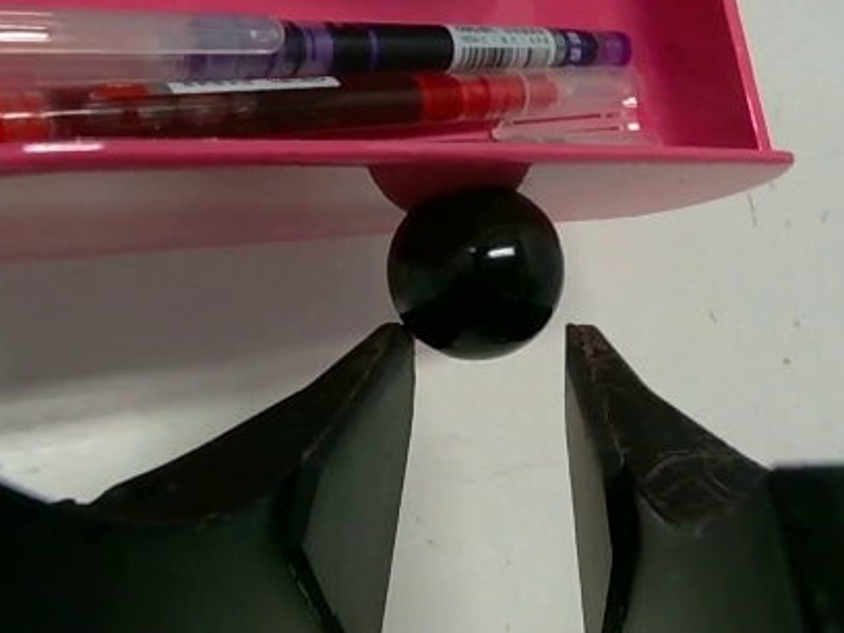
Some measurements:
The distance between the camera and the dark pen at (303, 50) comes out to 136 millimeters.
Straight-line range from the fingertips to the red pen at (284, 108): 54 millimeters.
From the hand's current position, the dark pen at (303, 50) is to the left.
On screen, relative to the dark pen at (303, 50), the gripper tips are lower.
